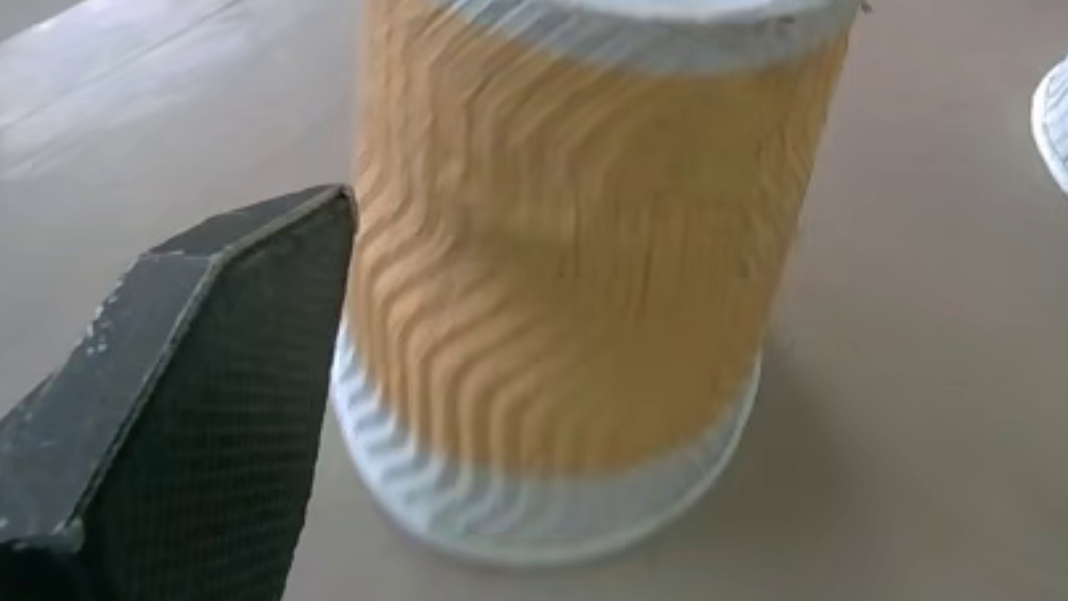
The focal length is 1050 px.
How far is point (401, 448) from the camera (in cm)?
14.4
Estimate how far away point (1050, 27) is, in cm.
24.5
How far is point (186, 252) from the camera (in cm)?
7.6
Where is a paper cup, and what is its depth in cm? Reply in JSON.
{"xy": [581, 184], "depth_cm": 11.5}
